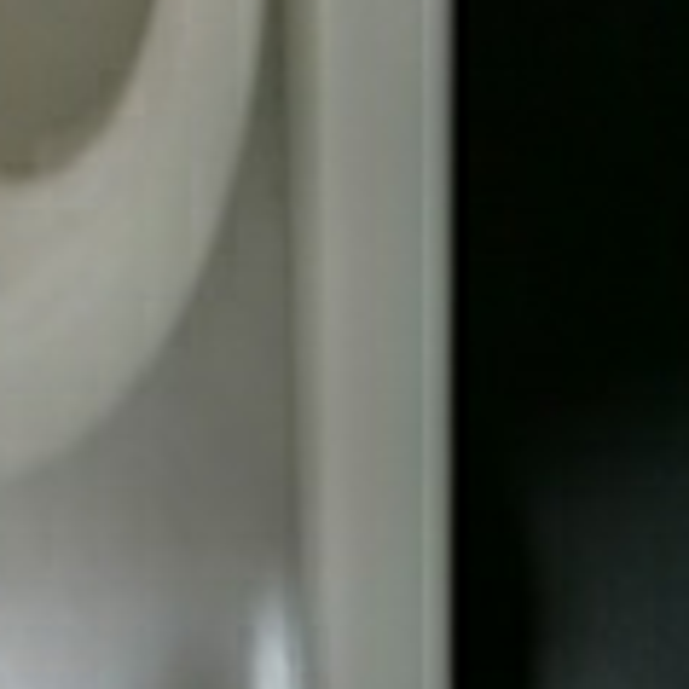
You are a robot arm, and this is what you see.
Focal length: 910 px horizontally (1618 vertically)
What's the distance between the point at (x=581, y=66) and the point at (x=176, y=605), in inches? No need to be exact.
My estimate is 2 in.
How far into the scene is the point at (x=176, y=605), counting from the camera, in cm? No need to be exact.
8 cm.
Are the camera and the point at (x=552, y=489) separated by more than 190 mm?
no
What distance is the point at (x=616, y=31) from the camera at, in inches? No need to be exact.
3 in or so.
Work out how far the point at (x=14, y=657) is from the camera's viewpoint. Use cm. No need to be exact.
I'd estimate 8 cm.
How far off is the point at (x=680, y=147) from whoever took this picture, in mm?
85 mm from the camera.
